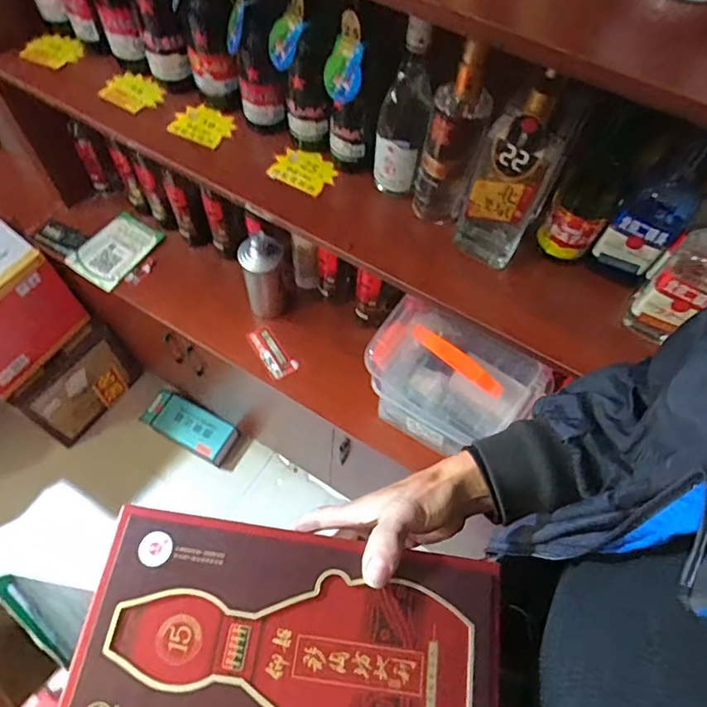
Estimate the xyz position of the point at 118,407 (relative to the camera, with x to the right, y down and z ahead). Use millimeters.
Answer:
(-713, 165, 1553)

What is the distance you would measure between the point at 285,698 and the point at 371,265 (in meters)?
0.508

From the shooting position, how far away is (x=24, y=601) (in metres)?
0.940

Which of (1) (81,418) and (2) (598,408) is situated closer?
(2) (598,408)

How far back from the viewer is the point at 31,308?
3.822 feet

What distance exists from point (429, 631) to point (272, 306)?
741 millimetres

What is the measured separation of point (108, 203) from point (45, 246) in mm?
168

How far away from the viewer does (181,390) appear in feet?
4.868

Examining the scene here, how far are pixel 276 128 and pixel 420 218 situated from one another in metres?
0.264

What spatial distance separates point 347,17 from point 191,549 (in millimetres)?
578

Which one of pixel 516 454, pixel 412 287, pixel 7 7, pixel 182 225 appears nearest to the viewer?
pixel 516 454

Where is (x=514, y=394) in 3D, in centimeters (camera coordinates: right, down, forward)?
(27.3, 7.0, 86.9)

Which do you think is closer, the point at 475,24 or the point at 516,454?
the point at 475,24

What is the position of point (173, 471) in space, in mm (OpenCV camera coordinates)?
(-521, 342, 1481)

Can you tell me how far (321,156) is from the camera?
2.559 ft

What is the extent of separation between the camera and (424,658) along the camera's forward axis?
14.28 inches

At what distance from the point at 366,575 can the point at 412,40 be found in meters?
0.542

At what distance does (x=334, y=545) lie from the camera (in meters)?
0.390

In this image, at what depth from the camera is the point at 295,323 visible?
103.4 centimetres

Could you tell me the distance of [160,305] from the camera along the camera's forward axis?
1035 mm

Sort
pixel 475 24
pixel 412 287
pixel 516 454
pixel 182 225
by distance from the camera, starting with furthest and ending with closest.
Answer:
1. pixel 182 225
2. pixel 412 287
3. pixel 516 454
4. pixel 475 24

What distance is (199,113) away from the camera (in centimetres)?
81.9

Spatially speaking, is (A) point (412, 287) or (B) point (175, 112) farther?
(B) point (175, 112)
